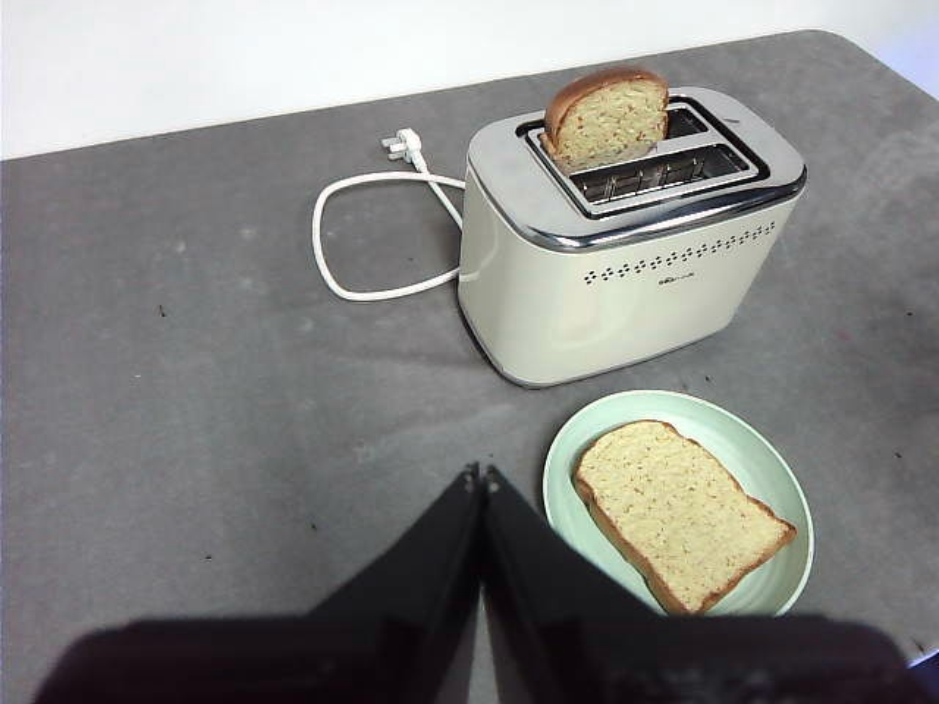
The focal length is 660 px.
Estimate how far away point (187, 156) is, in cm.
75.5
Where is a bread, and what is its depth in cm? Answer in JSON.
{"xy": [656, 492], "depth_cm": 48.3}
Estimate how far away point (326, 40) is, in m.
0.779
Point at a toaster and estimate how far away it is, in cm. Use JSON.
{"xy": [597, 270], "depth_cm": 46.1}
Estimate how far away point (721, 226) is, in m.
0.478
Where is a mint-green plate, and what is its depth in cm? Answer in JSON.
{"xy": [771, 587], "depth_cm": 46.1}
